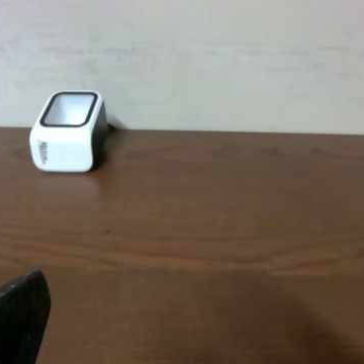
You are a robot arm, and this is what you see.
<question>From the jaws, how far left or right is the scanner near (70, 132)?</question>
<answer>Left by 191 mm</answer>
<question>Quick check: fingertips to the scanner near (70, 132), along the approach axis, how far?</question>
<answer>358 mm</answer>
